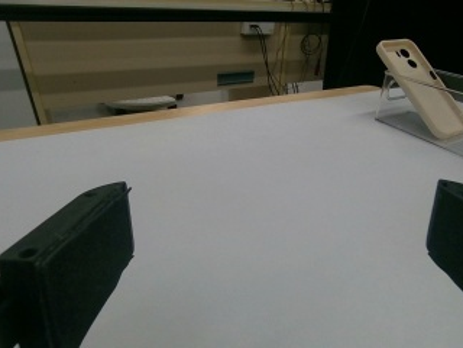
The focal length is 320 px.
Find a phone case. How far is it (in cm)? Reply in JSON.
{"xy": [444, 119], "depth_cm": 43.6}
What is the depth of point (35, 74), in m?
1.20
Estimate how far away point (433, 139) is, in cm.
41.9
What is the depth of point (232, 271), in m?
0.21
